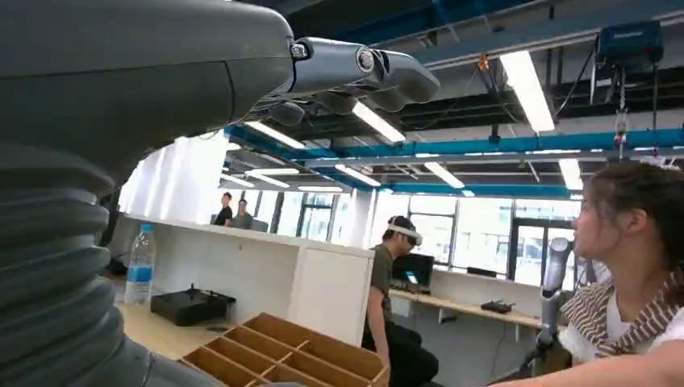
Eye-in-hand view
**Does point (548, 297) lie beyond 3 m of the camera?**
No

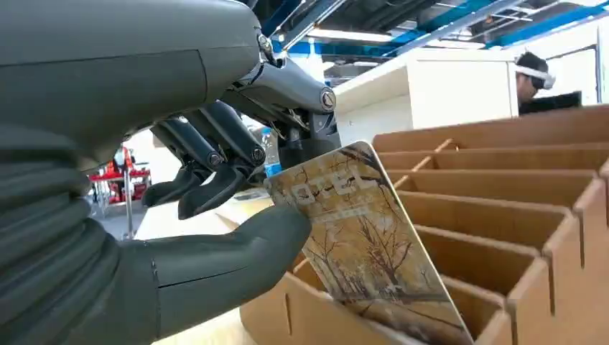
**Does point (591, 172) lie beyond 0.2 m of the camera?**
No

